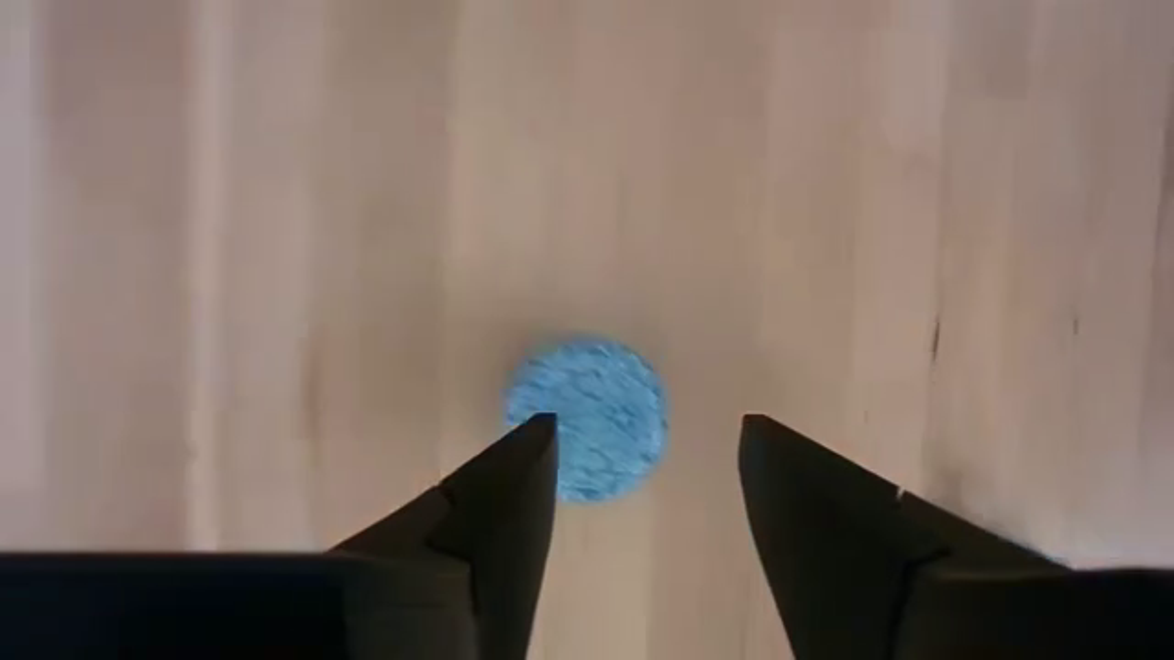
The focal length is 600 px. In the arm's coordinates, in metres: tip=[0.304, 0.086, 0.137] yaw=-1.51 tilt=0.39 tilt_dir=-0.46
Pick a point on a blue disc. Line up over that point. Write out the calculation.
Blue disc: at (584, 382)
Where the gripper would land: (562, 386)
Offset right in the image ≈ 0.008 m
Offset up in the image ≈ 0.002 m
Image right, in the arm's axes = (cos(yaw), sin(yaw)) = (cos(-1.51), sin(-1.51)) = (0.061, -0.998)
Image up, in the arm's axes = (-sin(yaw), cos(yaw)) = (0.998, 0.061)
Move = offset right · image right + offset up · image up = 0.008 · (0.061, -0.998) + 0.002 · (0.998, 0.061) = (0.002, -0.008) m
New position = tip + move = (0.304, 0.086) + (0.002, -0.008) = (0.306, 0.078) m
Length of the move = √(0.002² + (-0.008)²) = 0.008 m
Lined up before the move (within 0.02 m)? 0.008 < 0.02, so yes
